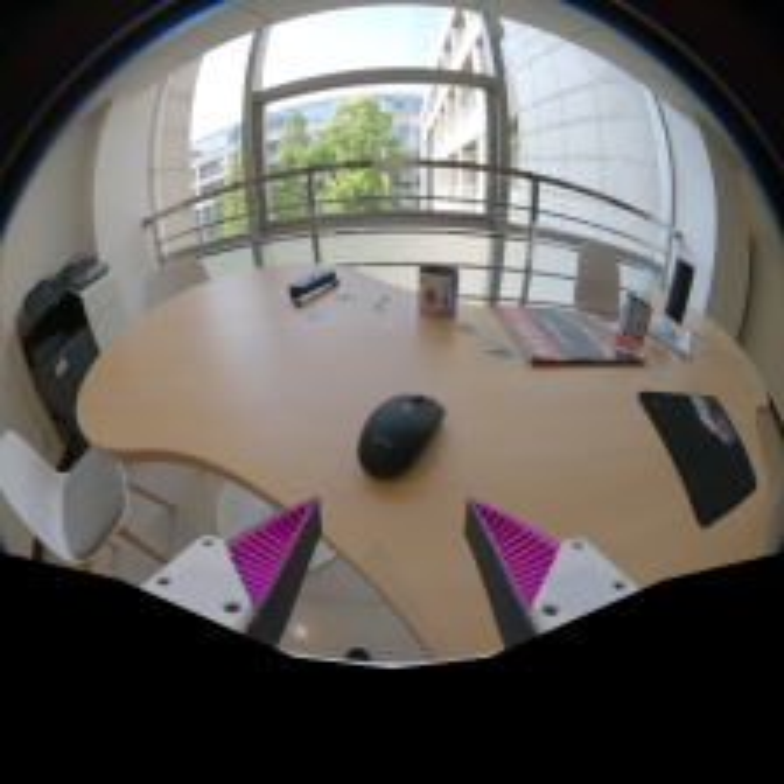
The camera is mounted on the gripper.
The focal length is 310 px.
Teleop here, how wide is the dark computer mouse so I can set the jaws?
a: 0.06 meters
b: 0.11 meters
a
